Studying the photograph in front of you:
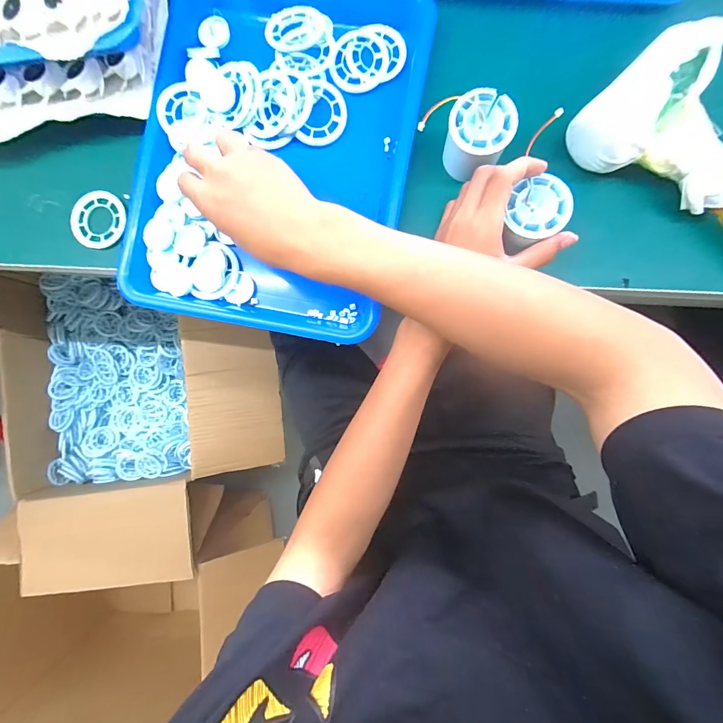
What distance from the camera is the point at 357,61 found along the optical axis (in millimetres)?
359

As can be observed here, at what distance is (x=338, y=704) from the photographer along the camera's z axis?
0.204 m

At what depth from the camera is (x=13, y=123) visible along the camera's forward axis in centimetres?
36.2

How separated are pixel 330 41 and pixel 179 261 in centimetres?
25.8

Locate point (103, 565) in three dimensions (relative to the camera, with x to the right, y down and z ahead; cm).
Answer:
(-49.4, 39.1, 70.4)

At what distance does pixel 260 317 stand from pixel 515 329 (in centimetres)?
23.7

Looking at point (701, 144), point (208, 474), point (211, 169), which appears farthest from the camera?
point (208, 474)

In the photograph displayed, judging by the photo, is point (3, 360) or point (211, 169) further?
point (3, 360)

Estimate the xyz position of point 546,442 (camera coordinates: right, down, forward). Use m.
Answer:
(0.221, 0.097, 0.439)

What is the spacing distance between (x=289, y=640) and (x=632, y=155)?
471 mm

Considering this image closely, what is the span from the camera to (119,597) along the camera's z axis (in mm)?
1006

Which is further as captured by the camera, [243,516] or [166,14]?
[243,516]

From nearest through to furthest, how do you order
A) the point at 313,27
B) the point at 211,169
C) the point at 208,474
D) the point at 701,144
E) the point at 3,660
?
the point at 211,169
the point at 701,144
the point at 313,27
the point at 208,474
the point at 3,660

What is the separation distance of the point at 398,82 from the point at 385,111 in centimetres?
2.9

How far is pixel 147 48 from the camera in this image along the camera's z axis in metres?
0.348

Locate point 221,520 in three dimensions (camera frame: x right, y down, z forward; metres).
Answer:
(-0.312, 0.354, 0.816)

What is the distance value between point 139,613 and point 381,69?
1.357 m

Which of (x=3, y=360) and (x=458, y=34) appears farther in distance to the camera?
(x=3, y=360)

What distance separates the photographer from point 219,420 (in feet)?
2.350

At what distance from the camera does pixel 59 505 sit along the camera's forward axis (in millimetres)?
715

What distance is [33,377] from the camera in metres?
0.769

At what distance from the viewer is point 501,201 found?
0.288 metres

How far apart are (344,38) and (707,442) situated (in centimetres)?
43.9
